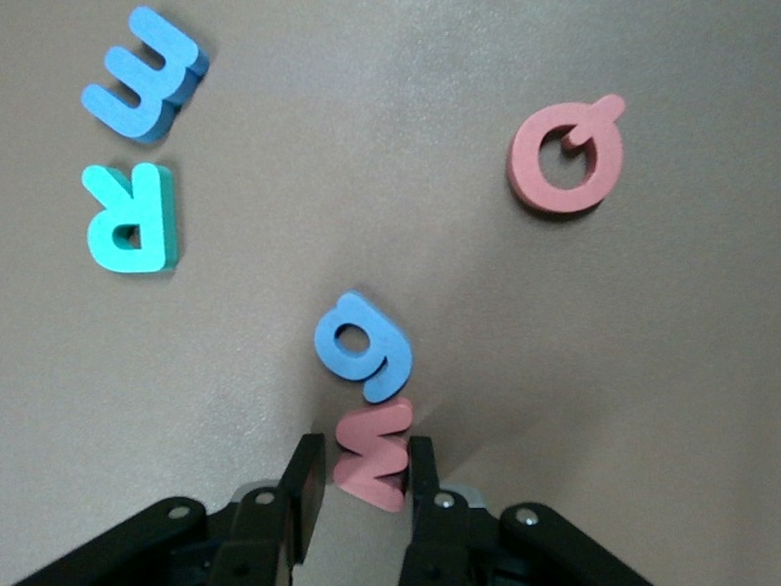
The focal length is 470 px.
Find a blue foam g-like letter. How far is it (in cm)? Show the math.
Pixel: (383, 365)
Edge pixels: (325, 314), (404, 383)
Size in the image = √((404 - 325)² + (383 - 314)²) = 105 px
Real size ≈ 3.3 cm
Distance from the camera = focal length × real size / size in the image = 470 × 3.3 / 105 = 14.8 cm
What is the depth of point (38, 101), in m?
0.154
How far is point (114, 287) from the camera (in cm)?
15.8
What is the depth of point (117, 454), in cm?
16.3
